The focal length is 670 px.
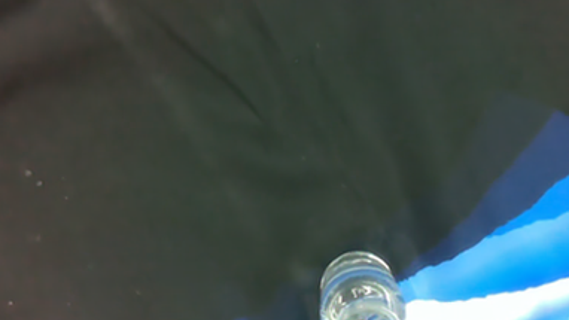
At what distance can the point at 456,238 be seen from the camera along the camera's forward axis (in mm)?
398

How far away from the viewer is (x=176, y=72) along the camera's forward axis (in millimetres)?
388

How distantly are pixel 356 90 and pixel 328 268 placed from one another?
10.8cm

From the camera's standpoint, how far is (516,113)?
0.384 meters

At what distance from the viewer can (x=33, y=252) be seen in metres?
0.411

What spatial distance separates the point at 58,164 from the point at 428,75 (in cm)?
21.7

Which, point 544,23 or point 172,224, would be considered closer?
point 544,23

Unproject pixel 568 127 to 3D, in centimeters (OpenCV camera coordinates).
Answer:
(16.7, -2.0, 38.4)

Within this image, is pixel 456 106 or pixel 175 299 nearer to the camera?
pixel 456 106

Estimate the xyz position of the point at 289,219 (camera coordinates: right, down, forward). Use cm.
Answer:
(0.3, 3.5, 40.0)

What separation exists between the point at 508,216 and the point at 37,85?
28.1 cm

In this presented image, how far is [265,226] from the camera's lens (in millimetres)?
402

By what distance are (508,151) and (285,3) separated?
0.155m

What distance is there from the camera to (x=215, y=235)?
1.327 ft

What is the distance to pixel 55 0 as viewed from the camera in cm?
38.2

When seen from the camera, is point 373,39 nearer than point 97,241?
Yes

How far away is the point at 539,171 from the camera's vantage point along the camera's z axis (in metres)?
0.389

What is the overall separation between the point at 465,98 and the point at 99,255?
23.4 cm

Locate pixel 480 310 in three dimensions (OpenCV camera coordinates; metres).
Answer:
(0.121, 0.093, 0.406)

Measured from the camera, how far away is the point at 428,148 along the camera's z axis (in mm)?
389
